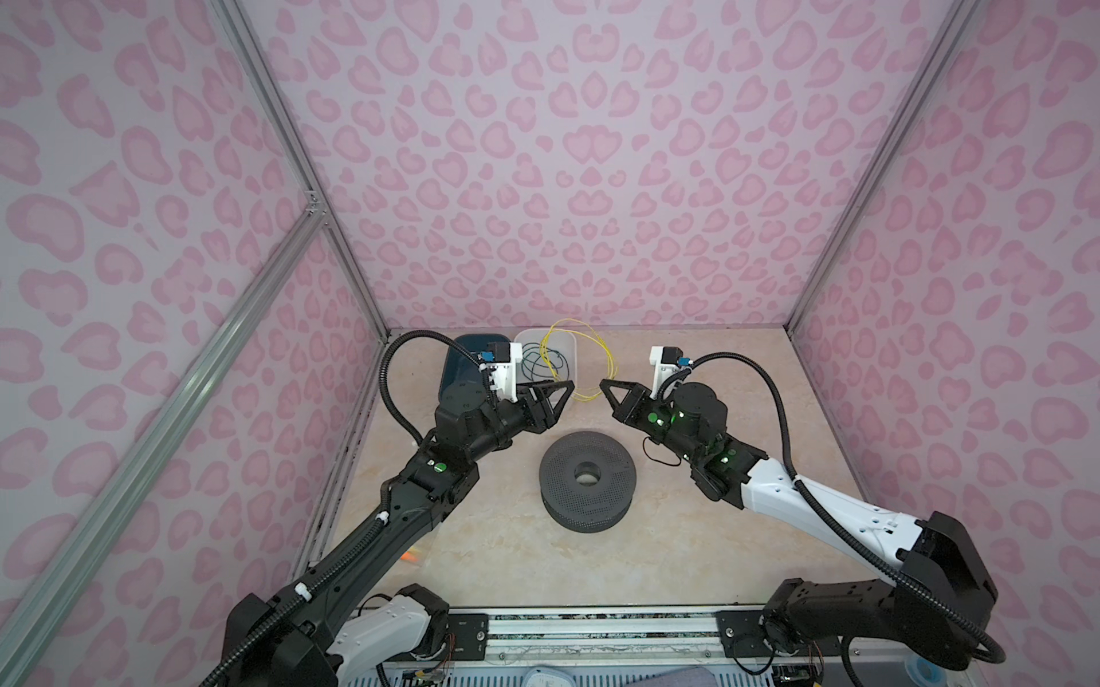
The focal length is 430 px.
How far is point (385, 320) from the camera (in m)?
1.243
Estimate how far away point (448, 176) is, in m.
0.930
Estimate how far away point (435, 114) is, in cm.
84.2
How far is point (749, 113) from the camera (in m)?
0.843
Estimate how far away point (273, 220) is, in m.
0.827
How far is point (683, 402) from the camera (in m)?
0.581
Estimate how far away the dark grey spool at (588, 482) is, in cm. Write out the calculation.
Edges: (538, 482), (637, 482)
True size ≈ 20.1 cm
Apparent size = 637 − 538 = 99 px
Distance from the camera = focal length × true size ÷ apparent size = 430 × 20.1 ÷ 99 = 87.3 cm
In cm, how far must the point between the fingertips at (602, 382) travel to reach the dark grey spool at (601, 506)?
25.6
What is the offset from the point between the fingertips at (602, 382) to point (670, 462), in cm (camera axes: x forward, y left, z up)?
-7.0, -10.3, -12.7
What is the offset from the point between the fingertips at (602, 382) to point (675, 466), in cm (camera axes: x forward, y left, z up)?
-7.2, -11.1, -13.2
